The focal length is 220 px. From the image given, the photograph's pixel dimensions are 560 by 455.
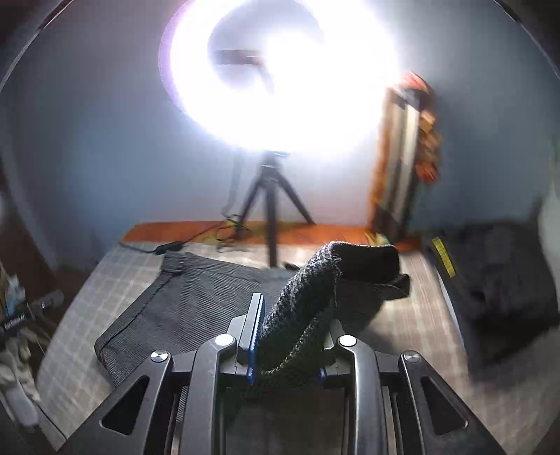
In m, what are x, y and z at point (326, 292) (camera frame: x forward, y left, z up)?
(0.098, -0.021, -0.023)

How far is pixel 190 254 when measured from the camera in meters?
0.357

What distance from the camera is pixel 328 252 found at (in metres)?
0.106

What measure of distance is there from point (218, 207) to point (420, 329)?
0.456 metres

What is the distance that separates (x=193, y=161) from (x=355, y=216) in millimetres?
354

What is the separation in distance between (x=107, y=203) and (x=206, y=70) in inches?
22.06

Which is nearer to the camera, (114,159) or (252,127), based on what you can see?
(252,127)

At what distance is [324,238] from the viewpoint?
415 mm

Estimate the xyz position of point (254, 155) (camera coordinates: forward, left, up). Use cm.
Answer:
(38.4, 5.0, 16.0)

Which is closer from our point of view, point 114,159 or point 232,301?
point 232,301

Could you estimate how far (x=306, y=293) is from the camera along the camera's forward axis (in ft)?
0.329

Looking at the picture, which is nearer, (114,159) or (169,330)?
(169,330)

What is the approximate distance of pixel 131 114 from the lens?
0.340 meters

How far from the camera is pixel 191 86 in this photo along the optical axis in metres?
0.207

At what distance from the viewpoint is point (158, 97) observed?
31.5 centimetres

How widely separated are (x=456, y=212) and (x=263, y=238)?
1.445ft

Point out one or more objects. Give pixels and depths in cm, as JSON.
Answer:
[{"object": "tripod", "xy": [269, 216], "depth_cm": 32.7}, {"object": "pants", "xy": [196, 297], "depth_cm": 28.7}]

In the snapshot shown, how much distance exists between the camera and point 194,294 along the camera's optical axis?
29.1 centimetres
